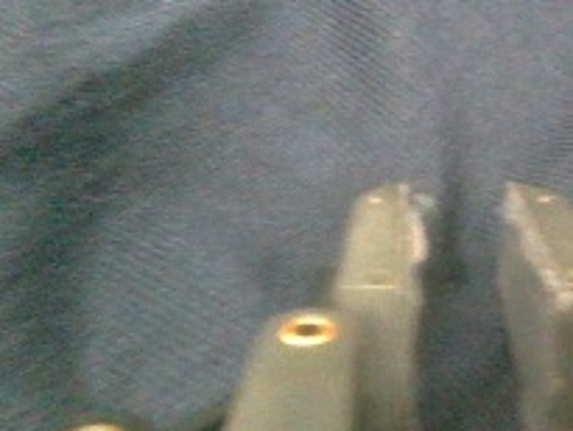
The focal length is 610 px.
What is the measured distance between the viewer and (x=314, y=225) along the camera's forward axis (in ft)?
0.408

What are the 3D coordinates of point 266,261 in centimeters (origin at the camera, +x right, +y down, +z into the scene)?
(-0.3, 0.9, 12.4)

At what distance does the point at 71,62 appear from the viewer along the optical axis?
0.416 feet

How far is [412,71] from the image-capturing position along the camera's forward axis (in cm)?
12.7

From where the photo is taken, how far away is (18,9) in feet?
0.424

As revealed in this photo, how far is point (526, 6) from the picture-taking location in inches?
5.22

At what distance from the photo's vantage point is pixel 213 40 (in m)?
0.135

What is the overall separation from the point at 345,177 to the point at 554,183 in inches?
1.73

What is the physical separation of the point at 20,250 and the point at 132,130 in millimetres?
31

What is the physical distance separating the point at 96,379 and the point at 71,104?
54mm

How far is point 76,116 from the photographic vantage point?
12.9 centimetres

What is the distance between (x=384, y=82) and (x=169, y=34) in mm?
46

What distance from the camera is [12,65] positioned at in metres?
0.126

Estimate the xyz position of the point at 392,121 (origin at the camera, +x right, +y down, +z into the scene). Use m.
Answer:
(0.023, -0.020, 0.126)

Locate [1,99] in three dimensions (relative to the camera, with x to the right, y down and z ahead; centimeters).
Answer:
(-5.2, -2.2, 12.3)

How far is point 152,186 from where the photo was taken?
0.133 metres

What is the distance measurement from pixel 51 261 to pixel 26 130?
0.026m

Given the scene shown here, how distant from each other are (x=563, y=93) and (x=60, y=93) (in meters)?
0.104
